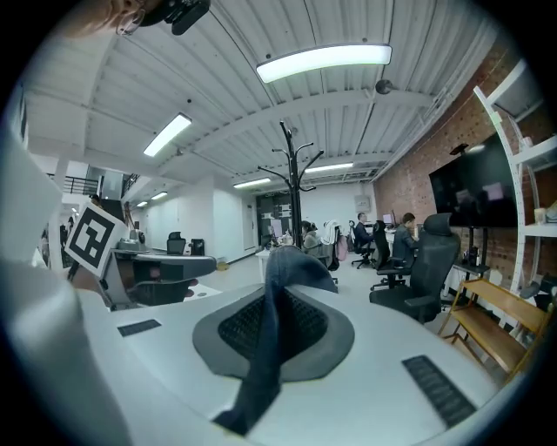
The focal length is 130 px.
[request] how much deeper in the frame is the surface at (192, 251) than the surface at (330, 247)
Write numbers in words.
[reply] five feet
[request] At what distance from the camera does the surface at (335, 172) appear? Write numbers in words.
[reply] thirteen feet
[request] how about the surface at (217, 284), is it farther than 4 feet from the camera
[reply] yes
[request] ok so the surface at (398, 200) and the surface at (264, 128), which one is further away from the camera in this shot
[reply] the surface at (398, 200)
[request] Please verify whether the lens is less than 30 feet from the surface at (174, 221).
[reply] yes
